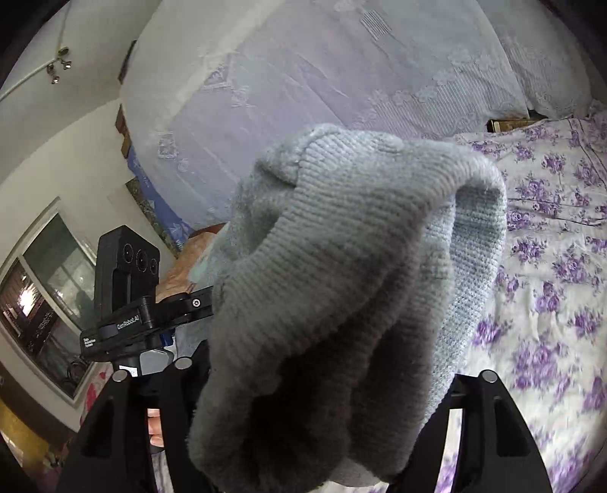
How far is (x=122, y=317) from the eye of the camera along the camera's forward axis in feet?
0.385

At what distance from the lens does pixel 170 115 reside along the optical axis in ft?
2.302

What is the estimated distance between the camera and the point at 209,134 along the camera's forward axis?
2.361 ft

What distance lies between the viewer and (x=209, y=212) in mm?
1060

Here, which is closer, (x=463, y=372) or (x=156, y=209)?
(x=463, y=372)

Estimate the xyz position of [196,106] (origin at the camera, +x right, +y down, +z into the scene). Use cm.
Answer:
(-38.9, -54.5, 64.3)

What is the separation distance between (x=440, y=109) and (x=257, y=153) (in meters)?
0.580

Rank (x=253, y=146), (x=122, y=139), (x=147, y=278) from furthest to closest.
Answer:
(x=122, y=139), (x=253, y=146), (x=147, y=278)

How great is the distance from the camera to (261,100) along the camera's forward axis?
1.871ft

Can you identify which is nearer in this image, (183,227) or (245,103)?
(245,103)

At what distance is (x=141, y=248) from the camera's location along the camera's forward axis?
188 millimetres

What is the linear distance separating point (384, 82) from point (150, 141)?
1.023 m

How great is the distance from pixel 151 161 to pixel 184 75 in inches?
20.32

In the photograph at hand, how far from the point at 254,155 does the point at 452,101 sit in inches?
24.62

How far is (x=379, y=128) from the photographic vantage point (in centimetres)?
49.5

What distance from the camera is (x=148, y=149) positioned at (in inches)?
33.99

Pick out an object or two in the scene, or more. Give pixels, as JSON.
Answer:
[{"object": "pants", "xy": [342, 273]}, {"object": "window", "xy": [42, 300]}]

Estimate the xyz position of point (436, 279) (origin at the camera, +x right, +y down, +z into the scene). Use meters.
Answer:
(0.037, 0.006, 0.058)
